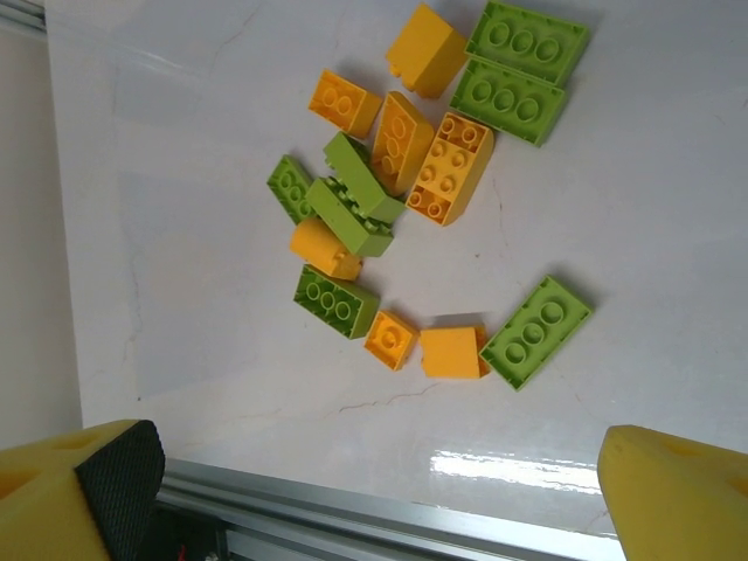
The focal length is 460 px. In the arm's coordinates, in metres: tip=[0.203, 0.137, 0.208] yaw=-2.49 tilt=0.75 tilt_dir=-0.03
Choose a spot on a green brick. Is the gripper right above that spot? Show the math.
Green brick: at (552, 314)
Going straight down, the gripper lands at: (586, 335)
Gap right in the picture ≈ -0.017 m
Gap up in the picture ≈ 0.011 m
Picture right, in the arm's axes = (cos(yaw), sin(yaw)) = (cos(-2.49), sin(-2.49)) = (-0.795, -0.606)
Picture up, in the arm's axes = (-sin(yaw), cos(yaw)) = (0.606, -0.795)
Move = gap right × picture right + gap up × picture up = -0.017 × (-0.795, -0.606) + 0.011 × (0.606, -0.795) = (0.020, 0.002) m
Target = tip + move = (0.203, 0.137) + (0.020, 0.002) = (0.223, 0.139) m
Length of the move = √(0.020² + 0.002²) = 0.02010 m
Lined up (within 0.02 m)? 0.02010 ≥ 0.02, so no
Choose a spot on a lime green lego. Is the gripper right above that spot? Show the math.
Lime green lego: at (541, 46)
Going straight down, the gripper lands at: (586, 335)
Gap right in the picture ≈ -0.022 m
Gap up in the picture ≈ 0.162 m
Picture right, in the arm's axes = (cos(yaw), sin(yaw)) = (cos(-2.49), sin(-2.49)) = (-0.795, -0.606)
Picture up, in the arm's axes = (-sin(yaw), cos(yaw)) = (0.606, -0.795)
Move = gap right × picture right + gap up × picture up = -0.022 × (-0.795, -0.606) + 0.162 × (0.606, -0.795) = (0.116, -0.115) m
Target = tip + move = (0.203, 0.137) + (0.116, -0.115) = (0.319, 0.022) m
Length of the move = √(0.116² + (-0.115)²) = 0.163 m
Lined up (within 0.02 m)? 0.163 ≥ 0.02, so no
